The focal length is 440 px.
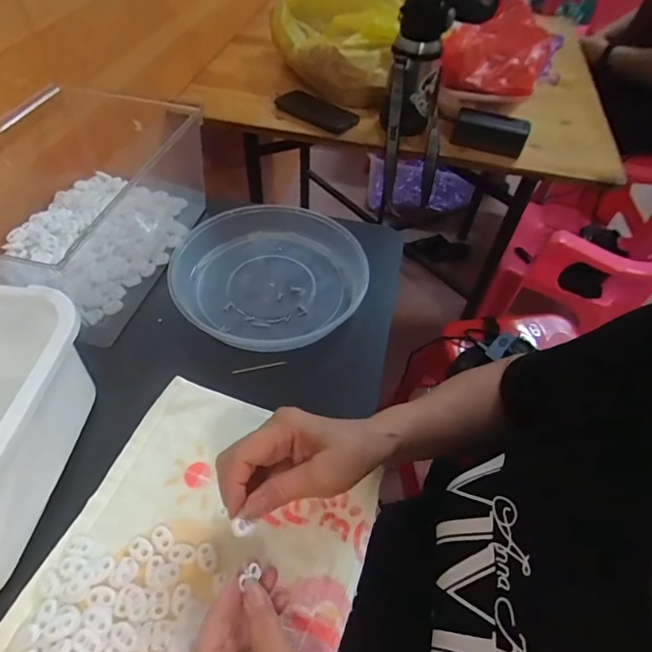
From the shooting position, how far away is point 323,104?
90.2 cm

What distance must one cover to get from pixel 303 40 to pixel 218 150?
22.40 inches

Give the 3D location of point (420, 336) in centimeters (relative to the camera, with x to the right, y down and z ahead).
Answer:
(31.5, 3.4, 146.4)

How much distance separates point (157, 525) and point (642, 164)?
1.644 m

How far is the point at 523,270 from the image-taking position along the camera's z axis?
124.2cm

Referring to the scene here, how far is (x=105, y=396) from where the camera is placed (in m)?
0.492

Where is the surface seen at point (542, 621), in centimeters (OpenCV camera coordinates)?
(23.4, 32.0, 47.4)

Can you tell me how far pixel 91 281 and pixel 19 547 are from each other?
11.51 inches

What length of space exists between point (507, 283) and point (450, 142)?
56.9cm

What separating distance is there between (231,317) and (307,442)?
9.67 inches

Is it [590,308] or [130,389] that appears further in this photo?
[590,308]

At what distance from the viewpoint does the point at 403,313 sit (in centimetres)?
150.1

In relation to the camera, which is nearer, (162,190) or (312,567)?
(312,567)

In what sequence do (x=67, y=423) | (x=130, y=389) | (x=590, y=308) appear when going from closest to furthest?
(x=67, y=423), (x=130, y=389), (x=590, y=308)

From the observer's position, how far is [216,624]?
0.903 feet

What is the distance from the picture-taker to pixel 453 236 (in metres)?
1.825

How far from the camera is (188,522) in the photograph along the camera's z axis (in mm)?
381

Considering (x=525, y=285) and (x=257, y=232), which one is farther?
(x=525, y=285)

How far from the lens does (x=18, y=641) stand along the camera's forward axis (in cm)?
32.0

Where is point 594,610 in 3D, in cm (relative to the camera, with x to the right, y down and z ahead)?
(28.4, 30.1, 46.4)

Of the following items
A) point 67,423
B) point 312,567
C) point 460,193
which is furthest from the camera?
point 460,193

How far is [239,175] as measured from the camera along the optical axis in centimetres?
151.8

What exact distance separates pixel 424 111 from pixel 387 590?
799 mm
